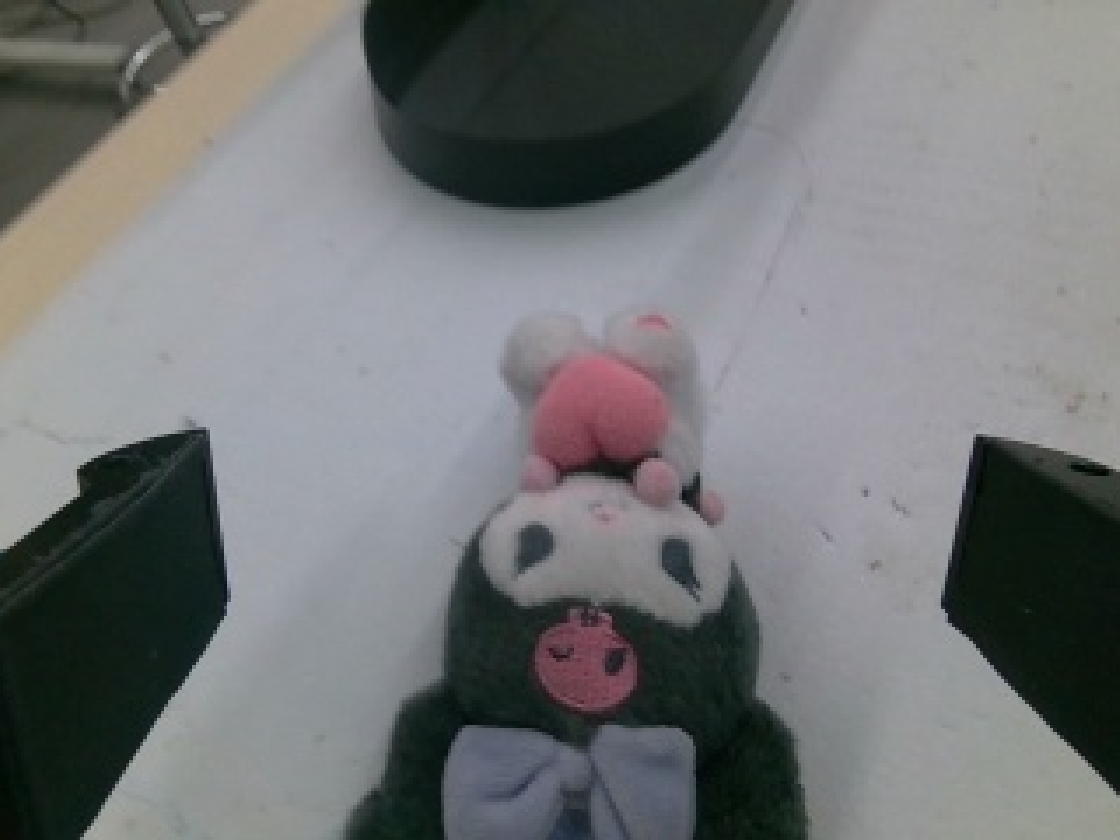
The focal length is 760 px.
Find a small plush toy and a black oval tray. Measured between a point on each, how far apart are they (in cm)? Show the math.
Small plush toy: at (593, 607), depth ~ 14.5 cm
Black oval tray: at (554, 89), depth ~ 31.2 cm
Difference across the image ~ 17.2 cm
Depth difference = 31.2 - 14.5 = 16.7 cm
Distance = sqrt(difference across the image**2 + depth difference**2) = sqrt(17.2**2 + 16.7**2) = 24.0 cm
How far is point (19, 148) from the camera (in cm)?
153.9
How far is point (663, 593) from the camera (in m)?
0.146
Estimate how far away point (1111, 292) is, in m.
0.224
